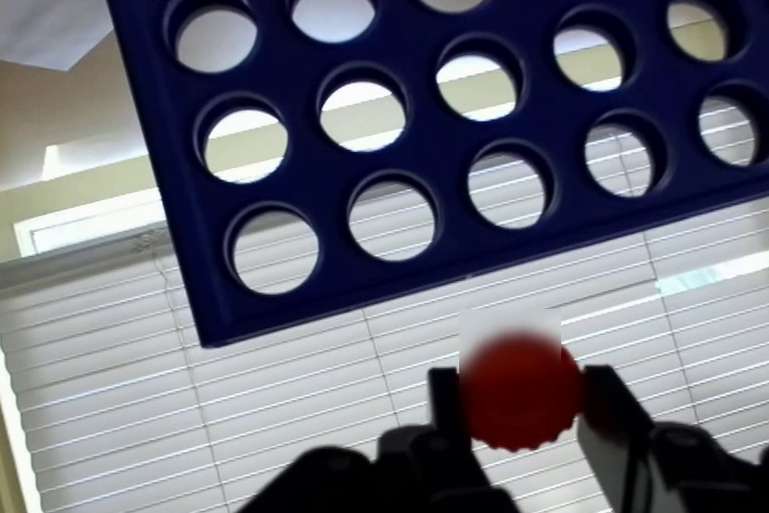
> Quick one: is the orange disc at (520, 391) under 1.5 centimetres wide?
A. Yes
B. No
B
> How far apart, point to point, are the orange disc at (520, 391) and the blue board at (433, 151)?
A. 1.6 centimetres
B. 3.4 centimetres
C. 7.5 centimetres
C
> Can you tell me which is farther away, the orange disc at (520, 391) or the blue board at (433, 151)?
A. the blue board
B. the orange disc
A
